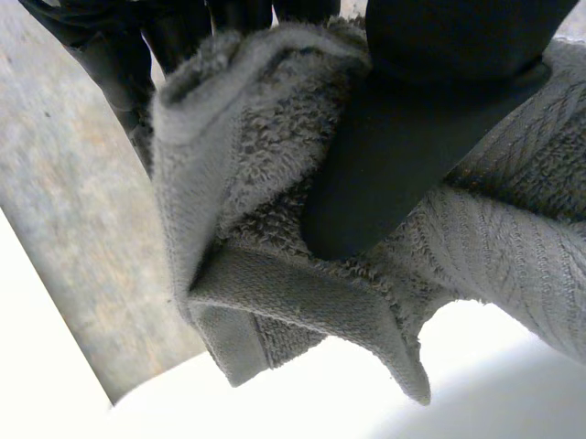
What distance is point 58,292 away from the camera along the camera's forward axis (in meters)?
0.584

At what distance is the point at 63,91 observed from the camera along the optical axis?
0.565 meters

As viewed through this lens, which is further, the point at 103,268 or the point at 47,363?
the point at 103,268

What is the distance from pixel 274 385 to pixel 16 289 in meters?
0.387

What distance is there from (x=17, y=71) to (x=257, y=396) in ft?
1.988

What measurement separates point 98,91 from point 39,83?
0.278ft

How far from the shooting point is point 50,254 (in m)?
0.578

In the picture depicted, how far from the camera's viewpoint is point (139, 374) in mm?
620

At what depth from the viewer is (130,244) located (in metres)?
0.602

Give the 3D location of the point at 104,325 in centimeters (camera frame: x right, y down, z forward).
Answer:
(-31.9, 17.4, 60.3)

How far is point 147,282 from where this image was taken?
61.2 centimetres

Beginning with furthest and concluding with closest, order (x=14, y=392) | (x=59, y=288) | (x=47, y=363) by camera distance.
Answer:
1. (x=59, y=288)
2. (x=47, y=363)
3. (x=14, y=392)

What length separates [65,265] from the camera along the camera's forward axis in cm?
58.4

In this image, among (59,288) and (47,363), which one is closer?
(47,363)

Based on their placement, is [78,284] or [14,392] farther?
[78,284]

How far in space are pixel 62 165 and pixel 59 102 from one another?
9.8 centimetres

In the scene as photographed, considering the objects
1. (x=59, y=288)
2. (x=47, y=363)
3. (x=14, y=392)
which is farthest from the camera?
(x=59, y=288)

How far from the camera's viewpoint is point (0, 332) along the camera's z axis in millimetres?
444

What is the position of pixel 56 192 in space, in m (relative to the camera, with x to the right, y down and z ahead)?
(-0.382, -0.048, 0.574)

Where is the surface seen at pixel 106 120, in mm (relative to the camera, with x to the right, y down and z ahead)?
(-304, -167, 580)

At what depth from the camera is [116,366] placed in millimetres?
612

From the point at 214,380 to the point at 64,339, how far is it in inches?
9.60
